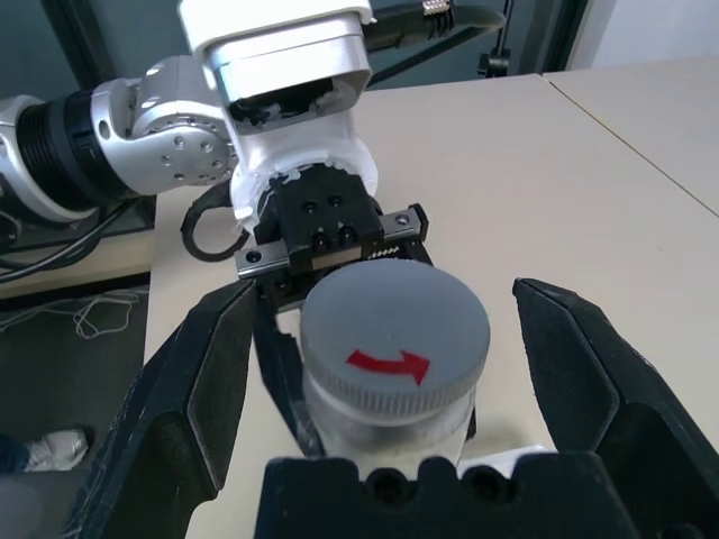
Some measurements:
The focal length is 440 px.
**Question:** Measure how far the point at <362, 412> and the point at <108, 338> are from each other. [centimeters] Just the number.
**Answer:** 127.8

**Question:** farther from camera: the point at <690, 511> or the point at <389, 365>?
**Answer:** point at <389, 365>

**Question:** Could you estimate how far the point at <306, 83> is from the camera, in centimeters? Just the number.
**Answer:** 14.1

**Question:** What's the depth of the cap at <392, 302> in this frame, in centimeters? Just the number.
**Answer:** 11.3

